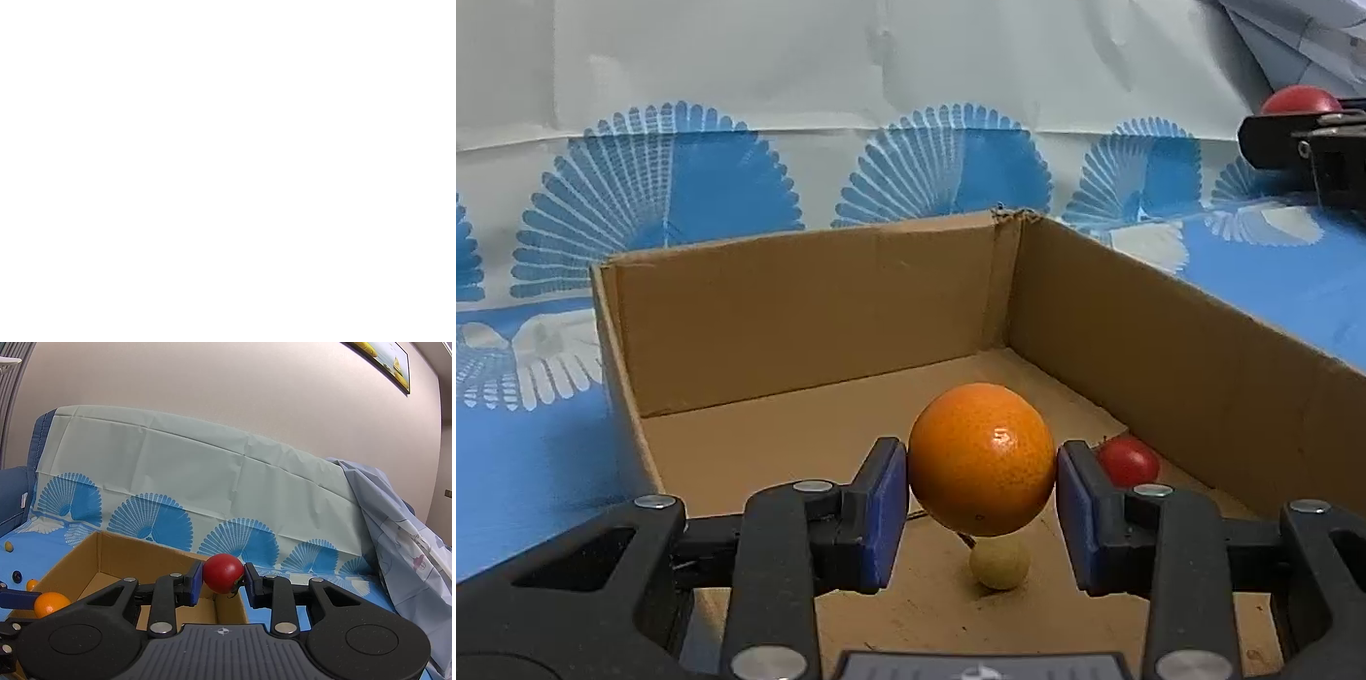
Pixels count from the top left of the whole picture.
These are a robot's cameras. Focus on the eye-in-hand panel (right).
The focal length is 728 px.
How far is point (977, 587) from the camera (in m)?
0.31
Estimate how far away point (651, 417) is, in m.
0.40
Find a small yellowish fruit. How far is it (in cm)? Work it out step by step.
Position in the image: (999, 566)
Opposite edges: (969, 567), (1031, 560)
Apparent size = sqrt((1031 - 969)**2 + (567 - 560)**2) = 62 px
True size ~ 2.8 cm
Distance = focal length * true size / apparent size = 728 * 2.8 / 62 = 32.9 cm
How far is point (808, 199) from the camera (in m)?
0.67
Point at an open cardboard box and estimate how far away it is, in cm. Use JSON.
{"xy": [1231, 353], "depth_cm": 36.3}
